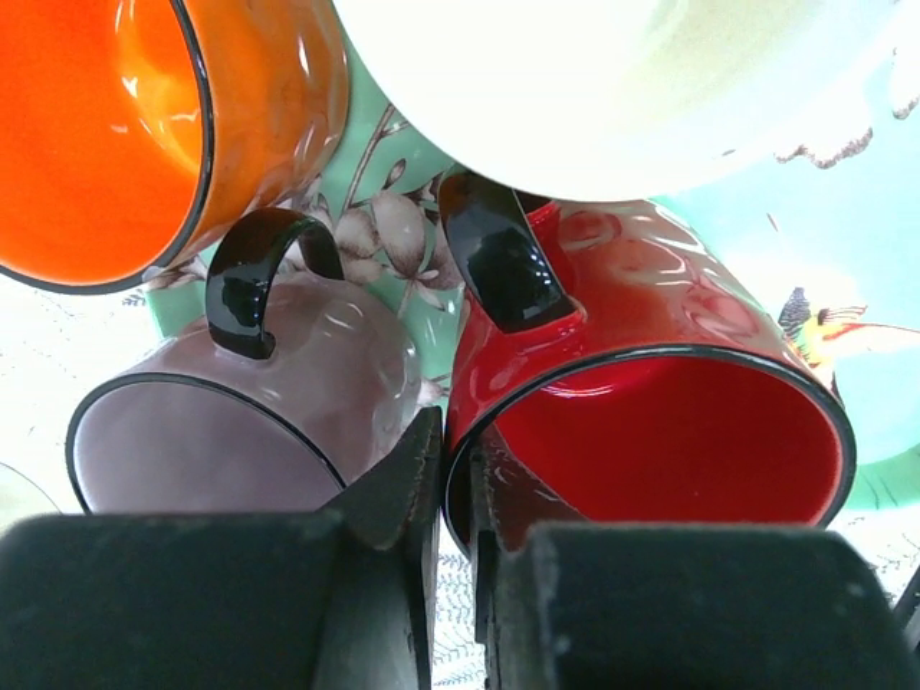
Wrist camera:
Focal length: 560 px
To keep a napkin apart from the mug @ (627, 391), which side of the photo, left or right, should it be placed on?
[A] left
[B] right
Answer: A
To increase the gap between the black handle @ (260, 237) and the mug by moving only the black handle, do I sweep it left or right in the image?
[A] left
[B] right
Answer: A
